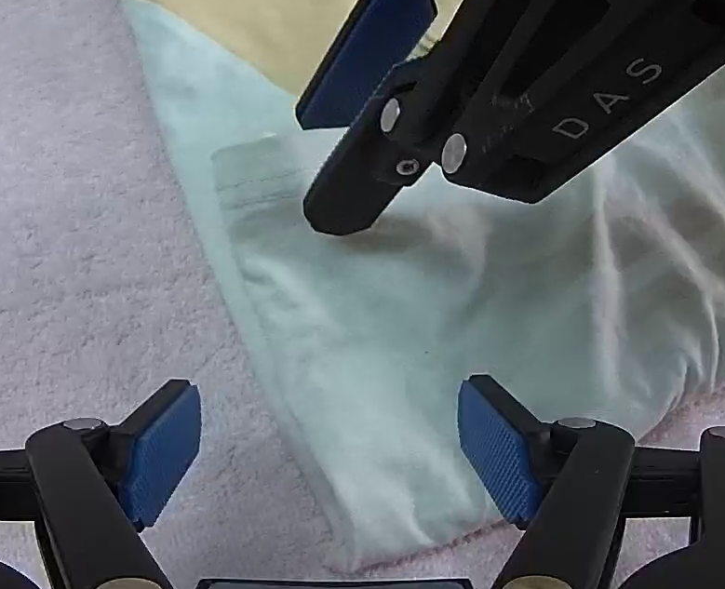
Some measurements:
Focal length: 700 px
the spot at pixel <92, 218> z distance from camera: 217 mm.
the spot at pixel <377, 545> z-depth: 180 mm.
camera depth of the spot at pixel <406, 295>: 203 mm.
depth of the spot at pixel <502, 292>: 204 mm.
